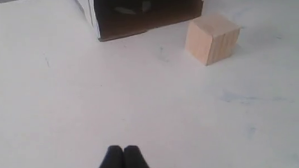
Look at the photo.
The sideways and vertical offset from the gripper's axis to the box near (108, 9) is 0.8 inches left and 1.4 inches up.
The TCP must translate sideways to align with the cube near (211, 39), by 5.9 inches right.
